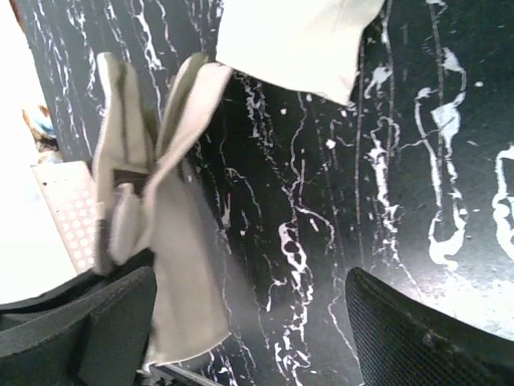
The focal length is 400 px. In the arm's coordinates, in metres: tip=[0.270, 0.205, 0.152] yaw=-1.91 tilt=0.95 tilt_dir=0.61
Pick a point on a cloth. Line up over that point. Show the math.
Cloth: pixel (289, 31)
Spot straight below the gripper: (425, 203)
Gap right in the picture ≈ -0.100 m
Gap up in the picture ≈ 0.097 m
Picture right, in the arm's axes = (cos(yaw), sin(yaw)) = (cos(-1.91), sin(-1.91)) = (-0.333, -0.943)
Picture up, in the arm's axes = (-sin(yaw), cos(yaw)) = (0.943, -0.333)
Move = gap right × picture right + gap up × picture up = -0.100 × (-0.333, -0.943) + 0.097 × (0.943, -0.333) = (0.125, 0.062) m
Goal = tip + move = (0.270, 0.205) + (0.125, 0.062) = (0.395, 0.267) m
Length of the move = √(0.125² + 0.062²) = 0.140 m
Already lined up (within 0.02 m)? 0.140 ≥ 0.02, so no
